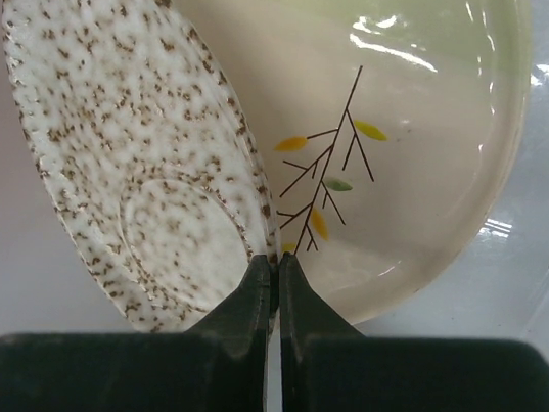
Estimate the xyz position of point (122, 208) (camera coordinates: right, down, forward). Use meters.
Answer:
(-0.066, 0.001, 0.174)

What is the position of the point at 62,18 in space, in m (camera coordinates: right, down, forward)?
(-0.076, -0.067, 0.144)

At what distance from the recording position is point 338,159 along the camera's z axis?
0.16 meters

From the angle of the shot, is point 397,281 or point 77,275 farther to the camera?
point 77,275

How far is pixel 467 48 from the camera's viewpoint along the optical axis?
0.426ft

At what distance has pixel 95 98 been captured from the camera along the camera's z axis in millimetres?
156

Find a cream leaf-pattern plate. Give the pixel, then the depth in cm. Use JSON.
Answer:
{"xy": [413, 116], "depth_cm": 14.3}

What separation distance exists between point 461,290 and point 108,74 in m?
0.16

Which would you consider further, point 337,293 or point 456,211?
point 337,293

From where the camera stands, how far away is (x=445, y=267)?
150 mm

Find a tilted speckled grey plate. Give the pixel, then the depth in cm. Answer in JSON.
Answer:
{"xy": [128, 157], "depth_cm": 16.1}

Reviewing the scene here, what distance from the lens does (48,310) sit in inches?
12.12

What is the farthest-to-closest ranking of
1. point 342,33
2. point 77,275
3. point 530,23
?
point 77,275 > point 342,33 > point 530,23

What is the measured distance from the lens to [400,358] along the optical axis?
0.106ft

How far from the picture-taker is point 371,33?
14.0cm

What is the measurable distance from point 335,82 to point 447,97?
0.04 meters

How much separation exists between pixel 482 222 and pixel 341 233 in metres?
0.05

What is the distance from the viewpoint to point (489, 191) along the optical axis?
13.9 cm

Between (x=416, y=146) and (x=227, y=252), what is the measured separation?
82 mm
